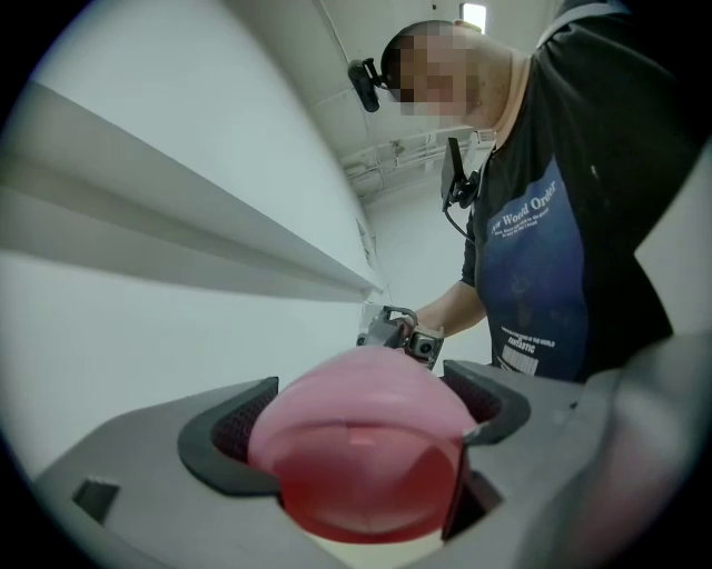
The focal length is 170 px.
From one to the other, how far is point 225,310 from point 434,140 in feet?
10.054

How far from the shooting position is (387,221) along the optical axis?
2.502 metres

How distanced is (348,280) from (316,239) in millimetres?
752

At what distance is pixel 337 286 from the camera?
4.256 ft

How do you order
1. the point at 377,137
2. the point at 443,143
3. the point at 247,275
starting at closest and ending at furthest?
the point at 247,275, the point at 377,137, the point at 443,143

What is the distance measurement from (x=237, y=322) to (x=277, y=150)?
78.1cm

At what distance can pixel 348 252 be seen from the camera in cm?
123.2

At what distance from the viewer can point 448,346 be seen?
2109 millimetres

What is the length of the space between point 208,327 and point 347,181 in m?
2.587

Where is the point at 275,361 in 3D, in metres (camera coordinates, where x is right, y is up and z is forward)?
(-0.261, -0.246, 0.465)

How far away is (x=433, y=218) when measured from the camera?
2352mm

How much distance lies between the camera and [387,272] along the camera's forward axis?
2422 millimetres

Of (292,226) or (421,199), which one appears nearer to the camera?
(292,226)

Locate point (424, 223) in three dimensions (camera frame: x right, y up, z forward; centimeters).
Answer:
(99.1, 90.4, 237.7)

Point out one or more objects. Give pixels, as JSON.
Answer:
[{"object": "spray bottle", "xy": [366, 467]}]

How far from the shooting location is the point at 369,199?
2594 mm

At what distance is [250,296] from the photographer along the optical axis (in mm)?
471

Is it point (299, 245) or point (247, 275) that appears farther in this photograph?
point (299, 245)
